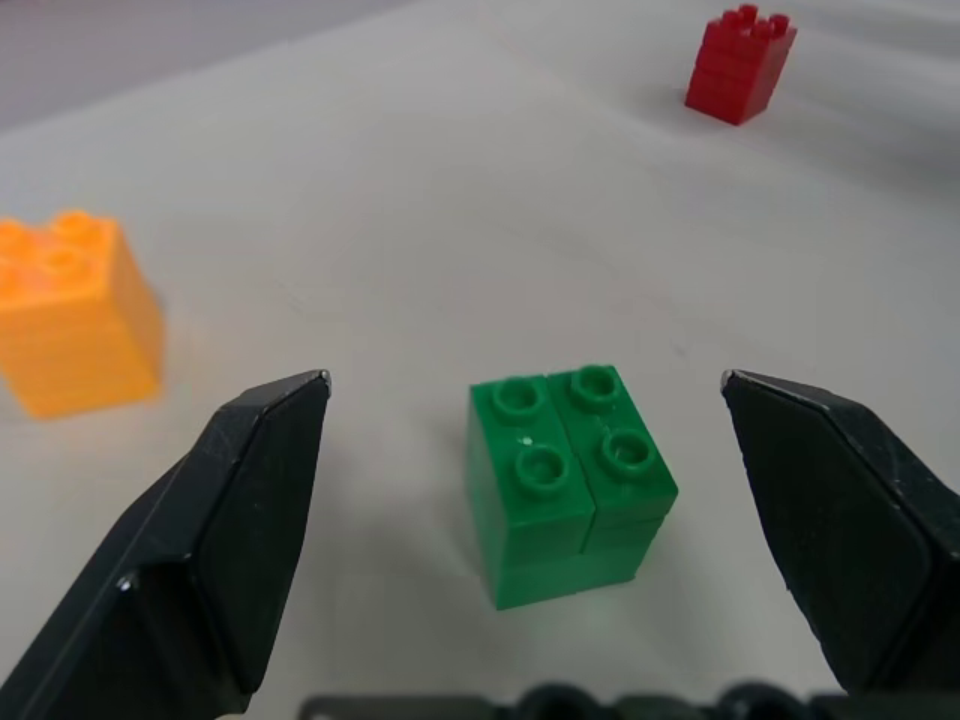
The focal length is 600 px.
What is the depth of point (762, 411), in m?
0.092
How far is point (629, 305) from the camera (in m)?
0.189
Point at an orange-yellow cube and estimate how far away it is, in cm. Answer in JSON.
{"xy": [81, 321], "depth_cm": 13.8}
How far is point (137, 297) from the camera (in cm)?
15.8
